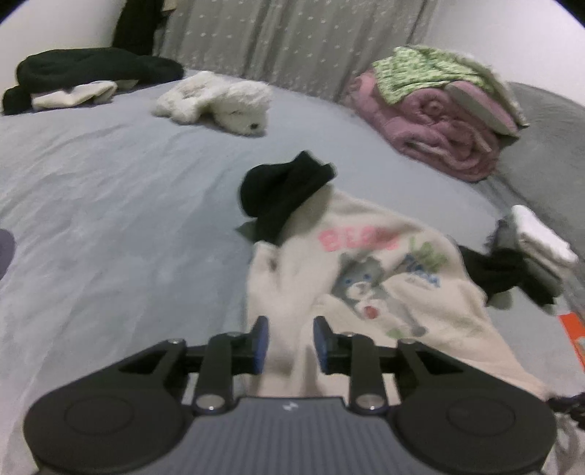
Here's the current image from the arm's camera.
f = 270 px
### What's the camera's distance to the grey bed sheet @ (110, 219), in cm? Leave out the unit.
22.8

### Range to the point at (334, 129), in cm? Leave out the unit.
77.8

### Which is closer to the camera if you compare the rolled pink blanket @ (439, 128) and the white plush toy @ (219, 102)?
white plush toy

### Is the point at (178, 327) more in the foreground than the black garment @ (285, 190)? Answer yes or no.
Yes.

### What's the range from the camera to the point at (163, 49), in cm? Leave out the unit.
160.2

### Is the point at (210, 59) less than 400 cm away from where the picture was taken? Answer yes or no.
Yes.

